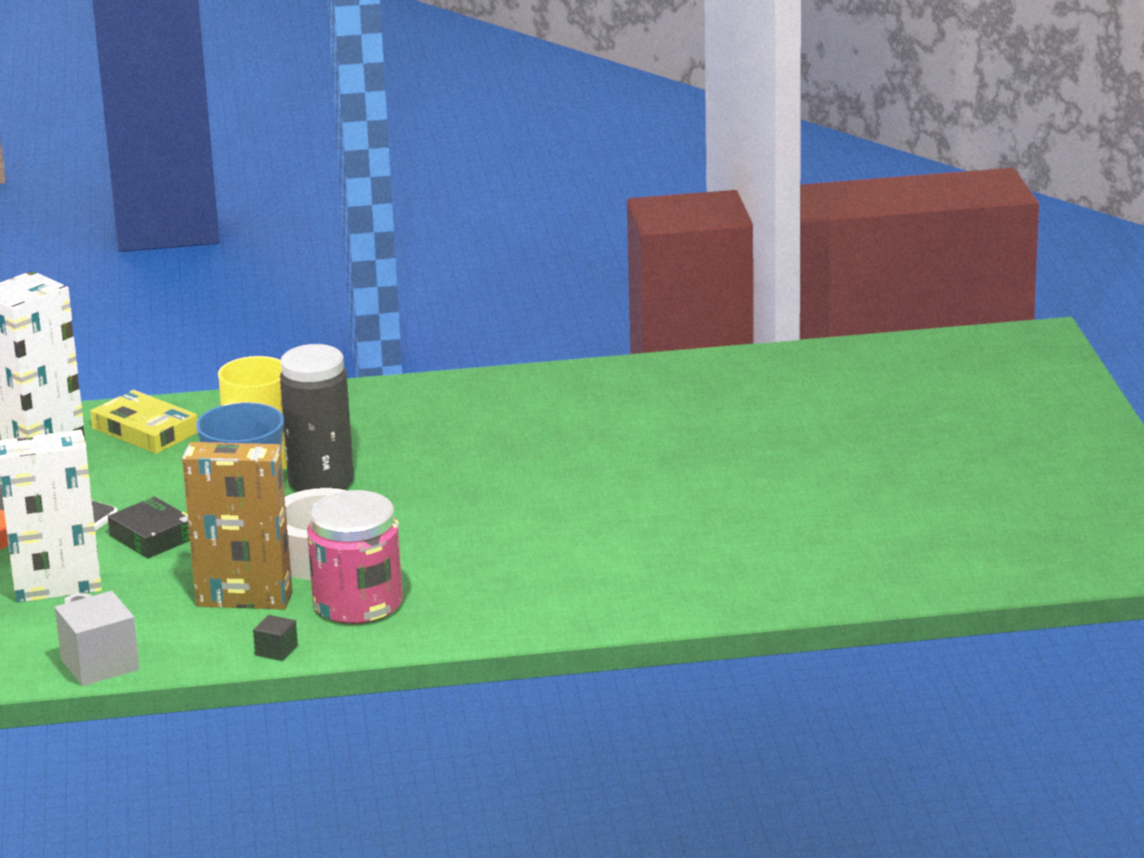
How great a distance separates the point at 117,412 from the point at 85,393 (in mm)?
1542

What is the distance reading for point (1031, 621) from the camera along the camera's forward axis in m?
3.045

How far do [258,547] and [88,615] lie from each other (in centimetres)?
18.4

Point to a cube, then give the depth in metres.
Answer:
(97, 638), 2.941 metres

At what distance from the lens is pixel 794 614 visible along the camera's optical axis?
303.4cm

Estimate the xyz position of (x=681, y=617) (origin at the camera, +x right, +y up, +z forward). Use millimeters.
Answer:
(106, -182, 3035)

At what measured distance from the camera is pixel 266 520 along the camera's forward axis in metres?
3.026

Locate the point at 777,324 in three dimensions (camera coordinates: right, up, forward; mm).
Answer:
(297, 151, 4534)

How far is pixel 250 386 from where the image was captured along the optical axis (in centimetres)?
328.1

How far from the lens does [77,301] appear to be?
5248 millimetres

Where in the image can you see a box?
(237, 525)

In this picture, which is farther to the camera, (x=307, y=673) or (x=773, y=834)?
(x=773, y=834)

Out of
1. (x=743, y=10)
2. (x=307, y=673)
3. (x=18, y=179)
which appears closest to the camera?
(x=307, y=673)

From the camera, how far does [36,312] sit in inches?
128.76

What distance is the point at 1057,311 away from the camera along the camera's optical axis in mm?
5100

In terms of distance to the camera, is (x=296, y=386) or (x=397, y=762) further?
(x=397, y=762)

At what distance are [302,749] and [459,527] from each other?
2.862 ft

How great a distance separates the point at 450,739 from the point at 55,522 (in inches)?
41.12

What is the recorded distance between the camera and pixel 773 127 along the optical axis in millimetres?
4409
